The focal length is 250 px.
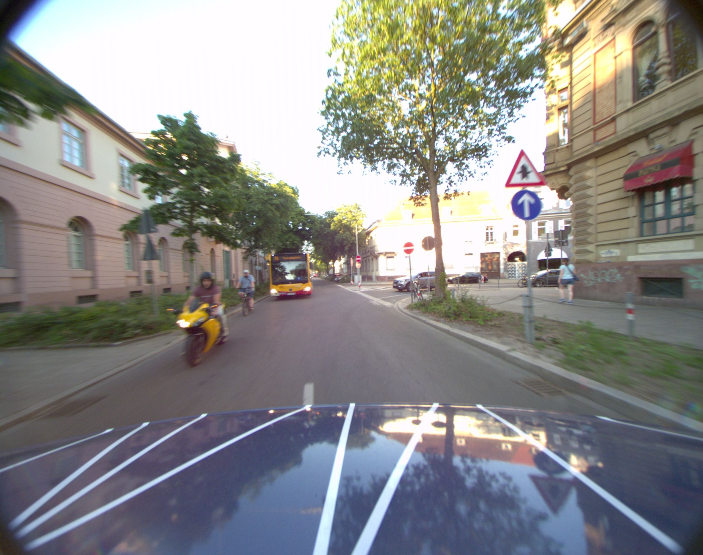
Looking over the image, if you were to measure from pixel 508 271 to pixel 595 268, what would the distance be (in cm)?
2765

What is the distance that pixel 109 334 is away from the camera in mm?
5996

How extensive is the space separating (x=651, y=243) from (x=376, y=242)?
32.7 m

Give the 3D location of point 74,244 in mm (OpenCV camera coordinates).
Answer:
(-12873, -1644, 11439)

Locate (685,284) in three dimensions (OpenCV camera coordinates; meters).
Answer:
(8.52, 0.10, 6.33)

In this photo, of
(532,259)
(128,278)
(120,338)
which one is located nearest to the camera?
(120,338)

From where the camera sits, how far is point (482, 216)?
33.5 metres

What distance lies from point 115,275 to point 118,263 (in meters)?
0.66

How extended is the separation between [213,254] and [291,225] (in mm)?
12727

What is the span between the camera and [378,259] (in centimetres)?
3771

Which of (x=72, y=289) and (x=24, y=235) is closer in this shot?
(x=24, y=235)

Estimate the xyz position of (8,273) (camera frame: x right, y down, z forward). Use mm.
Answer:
(-12175, -239, 8713)

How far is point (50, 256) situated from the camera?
9.87 m

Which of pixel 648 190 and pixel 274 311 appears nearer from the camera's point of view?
pixel 648 190

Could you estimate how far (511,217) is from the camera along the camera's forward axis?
4.44 m

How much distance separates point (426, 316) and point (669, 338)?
5074mm

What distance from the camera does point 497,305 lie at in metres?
9.53

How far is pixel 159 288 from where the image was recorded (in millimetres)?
16522

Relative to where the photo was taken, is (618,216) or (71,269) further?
(71,269)

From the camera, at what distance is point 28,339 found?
6063mm

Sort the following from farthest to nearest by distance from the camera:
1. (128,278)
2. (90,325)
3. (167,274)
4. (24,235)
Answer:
1. (167,274)
2. (128,278)
3. (24,235)
4. (90,325)

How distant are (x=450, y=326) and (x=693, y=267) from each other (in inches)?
241

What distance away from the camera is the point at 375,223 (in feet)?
144
